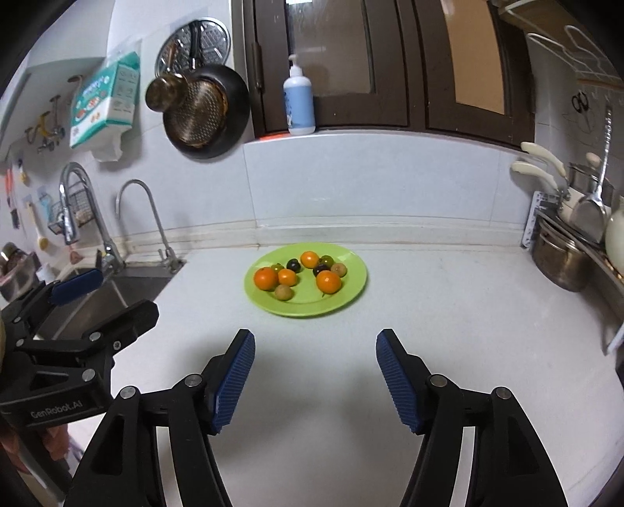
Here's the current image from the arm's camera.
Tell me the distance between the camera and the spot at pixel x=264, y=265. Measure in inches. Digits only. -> 18.4
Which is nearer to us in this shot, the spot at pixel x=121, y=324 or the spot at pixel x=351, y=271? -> spot at pixel x=121, y=324
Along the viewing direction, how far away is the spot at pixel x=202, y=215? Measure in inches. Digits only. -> 22.2
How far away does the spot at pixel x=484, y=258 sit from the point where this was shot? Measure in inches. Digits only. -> 17.9
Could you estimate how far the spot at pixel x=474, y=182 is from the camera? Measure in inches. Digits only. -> 17.2
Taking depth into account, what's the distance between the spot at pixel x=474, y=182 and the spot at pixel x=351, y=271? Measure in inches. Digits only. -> 14.1
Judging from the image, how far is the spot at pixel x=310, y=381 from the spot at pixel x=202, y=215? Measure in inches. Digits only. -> 19.5
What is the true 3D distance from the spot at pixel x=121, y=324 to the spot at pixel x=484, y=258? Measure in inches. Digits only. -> 24.0
